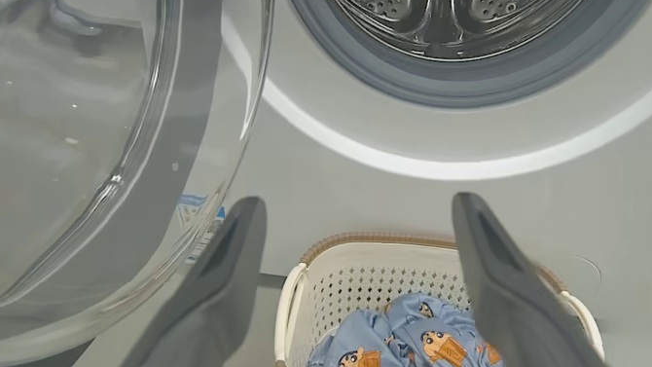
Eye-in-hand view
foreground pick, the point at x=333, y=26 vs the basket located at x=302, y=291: The point at x=333, y=26.
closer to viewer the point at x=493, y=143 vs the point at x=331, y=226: The point at x=493, y=143.
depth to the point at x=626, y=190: 0.463 metres.
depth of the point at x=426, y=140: 0.489 metres.
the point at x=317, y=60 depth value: 0.444 metres.
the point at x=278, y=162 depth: 0.508 metres.
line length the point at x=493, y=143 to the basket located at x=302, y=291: 0.244 metres.
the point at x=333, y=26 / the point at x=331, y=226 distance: 0.236 metres.
